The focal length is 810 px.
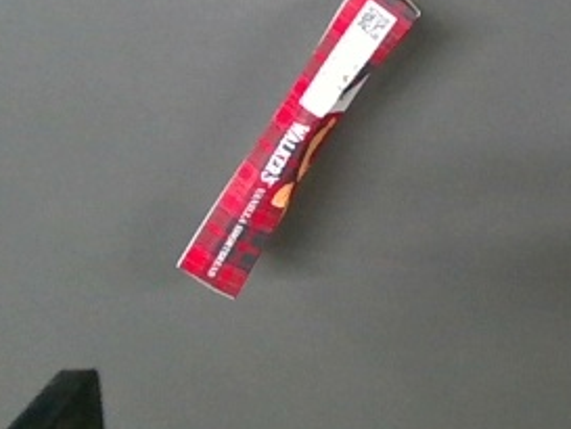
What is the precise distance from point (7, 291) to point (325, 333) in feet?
0.76

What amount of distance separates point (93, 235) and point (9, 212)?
61mm

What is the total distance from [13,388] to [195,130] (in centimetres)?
25.1

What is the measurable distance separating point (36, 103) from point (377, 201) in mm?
246

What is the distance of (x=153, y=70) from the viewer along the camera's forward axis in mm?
564

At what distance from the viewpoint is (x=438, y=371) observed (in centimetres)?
60.4

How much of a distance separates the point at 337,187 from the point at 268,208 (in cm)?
7.5

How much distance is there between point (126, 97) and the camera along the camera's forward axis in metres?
0.57

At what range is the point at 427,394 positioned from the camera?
0.61 meters

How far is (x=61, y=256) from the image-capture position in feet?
2.00

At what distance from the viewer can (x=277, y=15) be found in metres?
0.54

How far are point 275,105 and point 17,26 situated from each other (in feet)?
0.60

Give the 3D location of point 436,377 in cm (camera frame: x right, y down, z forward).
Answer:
(11.2, 11.9, 60.6)

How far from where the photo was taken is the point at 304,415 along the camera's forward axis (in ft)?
2.05

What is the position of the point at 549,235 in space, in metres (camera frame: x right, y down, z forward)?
(0.188, 0.015, 0.565)

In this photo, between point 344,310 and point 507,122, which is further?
point 344,310

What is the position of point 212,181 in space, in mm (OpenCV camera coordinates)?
(-50, -25, 590)

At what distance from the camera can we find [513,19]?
0.52m

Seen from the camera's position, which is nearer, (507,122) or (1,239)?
(507,122)

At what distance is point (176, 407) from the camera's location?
635mm

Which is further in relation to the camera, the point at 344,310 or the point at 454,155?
the point at 344,310
